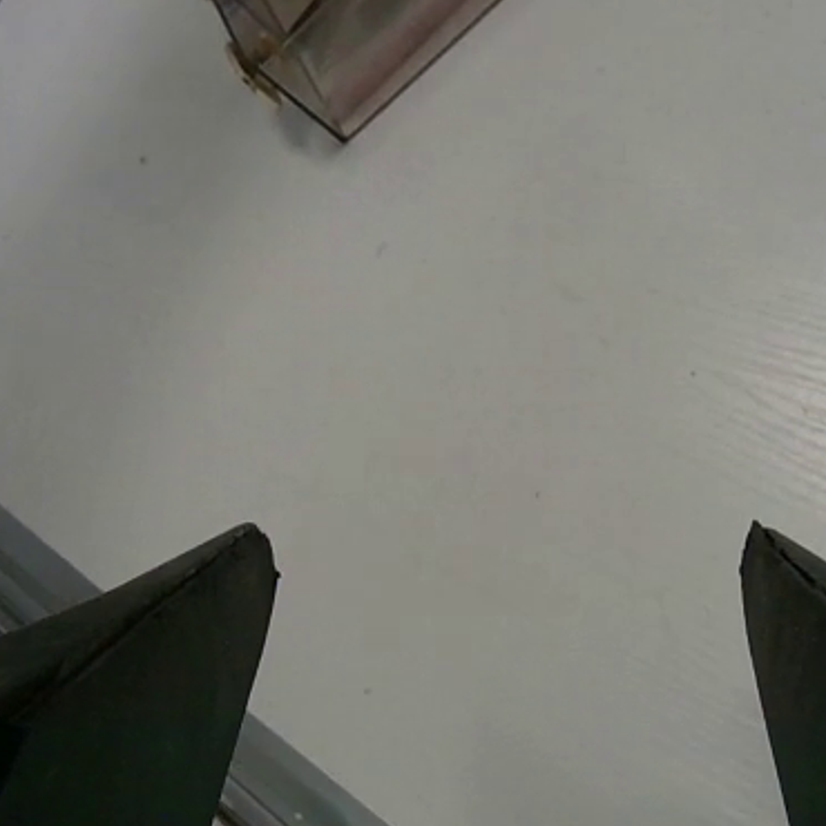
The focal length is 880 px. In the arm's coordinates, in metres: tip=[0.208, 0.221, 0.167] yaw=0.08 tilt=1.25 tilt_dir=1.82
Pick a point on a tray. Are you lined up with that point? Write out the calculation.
Tray: at (365, 3)
Where the gripper would land if lowered vertically: (741, 640)
Offset right in the image ≈ -0.162 m
Offset up in the image ≈ 0.316 m
Image right, in the arm's axes = (cos(yaw), sin(yaw)) = (cos(0.08), sin(0.08)) = (0.997, 0.080)
Image up, in the arm's axes = (-sin(yaw), cos(yaw)) = (-0.080, 0.997)
Move = offset right × image right + offset up × image up = -0.162 × (0.997, 0.080) + 0.316 × (-0.080, 0.997) = (-0.187, 0.302) m
New position = tip + move = (0.208, 0.221) + (-0.187, 0.302) = (0.021, 0.523) m
Distance to move = √((-0.187)² + 0.302²) = 0.355 m
Lined up (within 0.02 m)? 0.355 ≥ 0.02, so no
